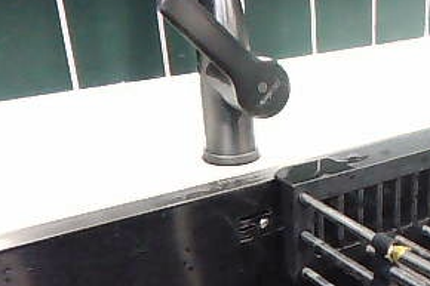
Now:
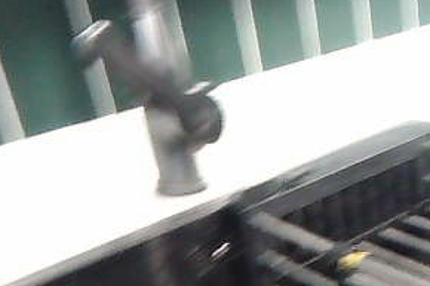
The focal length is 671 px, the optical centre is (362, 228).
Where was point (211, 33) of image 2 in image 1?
[274, 10]
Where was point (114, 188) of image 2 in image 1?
[162, 149]
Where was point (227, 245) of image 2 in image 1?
[266, 221]
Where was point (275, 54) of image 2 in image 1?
[335, 36]
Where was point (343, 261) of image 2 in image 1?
[384, 253]
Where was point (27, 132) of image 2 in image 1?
[85, 81]
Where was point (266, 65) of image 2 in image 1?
[324, 47]
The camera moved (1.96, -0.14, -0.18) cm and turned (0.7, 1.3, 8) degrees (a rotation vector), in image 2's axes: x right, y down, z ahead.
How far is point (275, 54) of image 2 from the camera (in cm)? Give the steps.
Match in image 1: (335, 36)
Lens distortion: small
Without the rotation = (335, 36) rotated by (-0.7, -1.3, -8) degrees = (294, 51)
Parallax in x = 294 − 275 = 19 px
Pixels from centre = 294 − 362 = -68 px
Depth = (focal length × move right − pixels from centre × move ahead) / parallax = (671 × 1.96 − (-68) × (-0.18)) / 19 = (1315.16 − 12.24) / 19 = 1302.92 / 19 = 68.6 cm
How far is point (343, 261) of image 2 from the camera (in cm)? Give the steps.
Match in image 1: (384, 253)
Lens distortion: small
Without the rotation = (384, 253) rotated by (-0.7, -1.3, -8) degrees = (373, 259)
Parallax in x = 373 − 343 = 30 px
Pixels from centre = 373 − 362 = 11 px
Depth = (focal length × move right − pixels from centre × move ahead) / parallax = (671 × 1.96 − 11 × (-0.18)) / 30 = (1315.16 − (-1.98)) / 30 = 1317.14 / 30 = 43.9 cm
